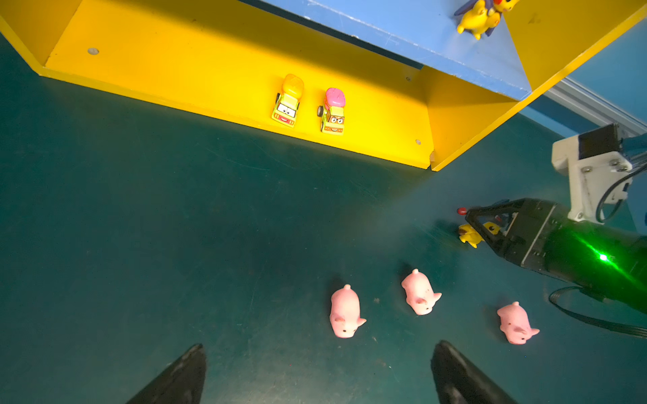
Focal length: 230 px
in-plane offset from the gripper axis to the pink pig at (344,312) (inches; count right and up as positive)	[1, -4]
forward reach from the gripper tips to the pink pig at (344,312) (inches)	4
